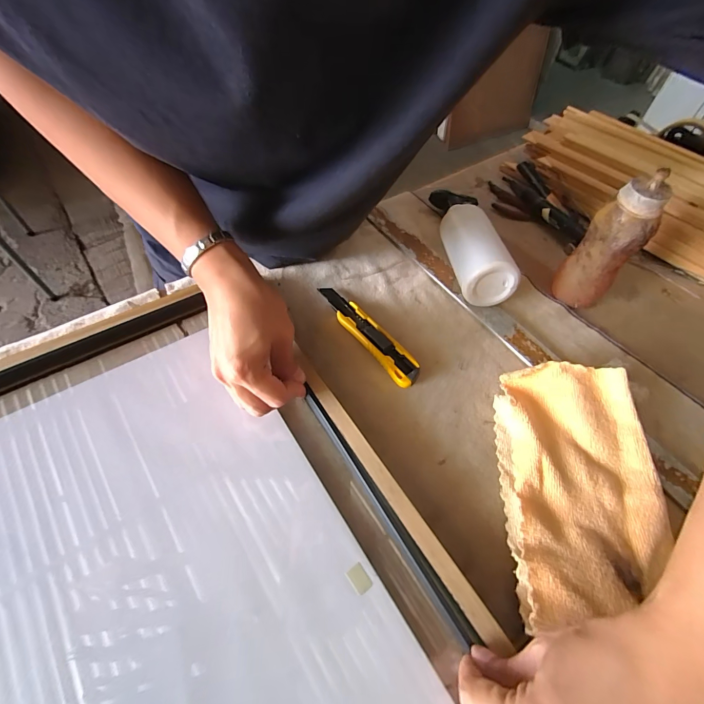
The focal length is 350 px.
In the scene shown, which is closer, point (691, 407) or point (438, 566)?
point (438, 566)

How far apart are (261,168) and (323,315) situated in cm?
19.2

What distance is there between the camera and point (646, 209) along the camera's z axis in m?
0.329

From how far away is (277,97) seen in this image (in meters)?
0.197

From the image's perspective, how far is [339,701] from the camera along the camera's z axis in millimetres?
1901

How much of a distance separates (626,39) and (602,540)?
1.124ft

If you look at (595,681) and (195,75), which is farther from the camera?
(195,75)

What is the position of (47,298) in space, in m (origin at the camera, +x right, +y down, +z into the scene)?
(-1.181, -0.216, 1.444)

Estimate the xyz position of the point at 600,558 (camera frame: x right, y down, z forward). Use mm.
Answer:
(194, 160, 275)

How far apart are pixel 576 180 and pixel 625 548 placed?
55.1cm

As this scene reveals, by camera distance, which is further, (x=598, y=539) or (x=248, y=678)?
(x=248, y=678)

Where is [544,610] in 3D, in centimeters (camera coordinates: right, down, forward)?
(13.6, 18.1, 25.2)

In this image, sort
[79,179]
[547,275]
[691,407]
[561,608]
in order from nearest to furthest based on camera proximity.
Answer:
[561,608] → [691,407] → [547,275] → [79,179]

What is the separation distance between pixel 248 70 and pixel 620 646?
0.337 m

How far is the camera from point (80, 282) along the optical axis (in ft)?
4.935

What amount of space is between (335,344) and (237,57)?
281 mm

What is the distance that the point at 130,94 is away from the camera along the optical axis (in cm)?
21.1

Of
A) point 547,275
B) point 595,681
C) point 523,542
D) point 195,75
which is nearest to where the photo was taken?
point 595,681

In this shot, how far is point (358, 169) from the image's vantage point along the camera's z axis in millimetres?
251

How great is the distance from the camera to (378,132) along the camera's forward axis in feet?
0.726

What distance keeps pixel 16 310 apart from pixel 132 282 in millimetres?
407

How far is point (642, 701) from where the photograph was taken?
15.6cm

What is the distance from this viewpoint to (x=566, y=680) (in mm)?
172
